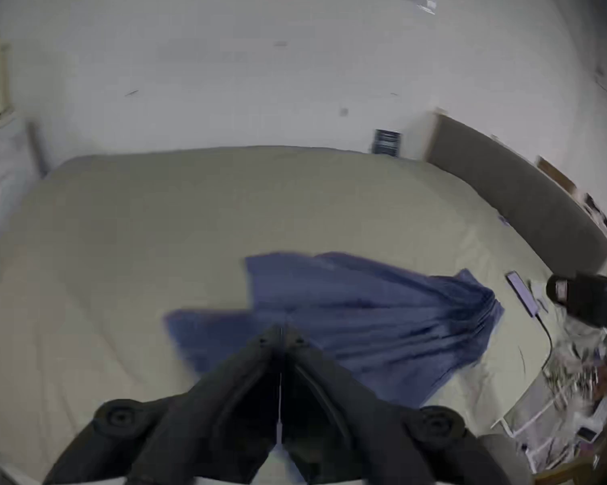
> please estimate depth for the surface at (x=349, y=131)
In m, please. Format: JSON
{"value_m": 1.07}
> please estimate depth for the surface at (x=214, y=158)
In m, please. Format: JSON
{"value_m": 0.76}
> please estimate depth for the surface at (x=357, y=212)
In m, please. Format: JSON
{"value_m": 0.62}
> please estimate depth for the surface at (x=411, y=105)
In m, please. Format: JSON
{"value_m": 1.04}
